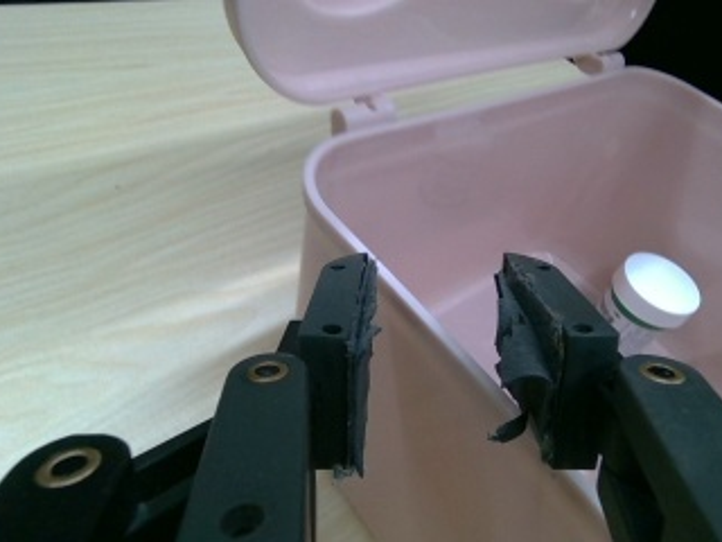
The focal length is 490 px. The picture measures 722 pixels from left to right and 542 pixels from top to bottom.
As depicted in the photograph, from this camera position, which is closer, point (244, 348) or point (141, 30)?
point (244, 348)

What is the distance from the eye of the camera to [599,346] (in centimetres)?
7.1

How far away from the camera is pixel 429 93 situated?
0.446m

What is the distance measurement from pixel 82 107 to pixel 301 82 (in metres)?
0.249

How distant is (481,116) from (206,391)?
0.538 feet

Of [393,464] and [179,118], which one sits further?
[179,118]

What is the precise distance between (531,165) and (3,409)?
0.825 feet

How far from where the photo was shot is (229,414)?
0.062 meters

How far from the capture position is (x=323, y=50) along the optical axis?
0.515ft

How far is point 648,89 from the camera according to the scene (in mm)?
239

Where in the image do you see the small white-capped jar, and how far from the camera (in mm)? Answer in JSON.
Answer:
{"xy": [648, 296], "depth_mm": 230}

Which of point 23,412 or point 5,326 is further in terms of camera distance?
point 5,326

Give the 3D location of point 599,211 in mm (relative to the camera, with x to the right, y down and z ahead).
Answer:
(142, -36, 283)

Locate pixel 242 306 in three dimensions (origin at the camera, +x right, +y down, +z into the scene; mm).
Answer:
(-59, 18, 251)

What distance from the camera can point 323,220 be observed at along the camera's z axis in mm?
119

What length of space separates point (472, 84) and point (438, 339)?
0.441 meters

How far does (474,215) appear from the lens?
240 mm

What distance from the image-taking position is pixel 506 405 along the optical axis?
8.5 centimetres
